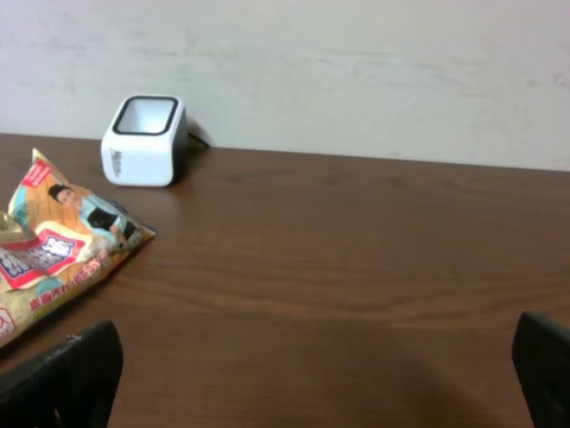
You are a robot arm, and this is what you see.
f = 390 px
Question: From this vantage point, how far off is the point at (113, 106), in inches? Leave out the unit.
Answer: 23.8

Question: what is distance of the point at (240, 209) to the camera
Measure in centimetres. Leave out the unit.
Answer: 45.5

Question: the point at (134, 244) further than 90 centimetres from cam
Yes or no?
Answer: No.

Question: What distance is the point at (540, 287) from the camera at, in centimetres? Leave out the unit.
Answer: 34.1

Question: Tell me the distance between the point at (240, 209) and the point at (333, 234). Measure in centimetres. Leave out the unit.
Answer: 11.5

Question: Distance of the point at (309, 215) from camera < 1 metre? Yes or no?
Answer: Yes.

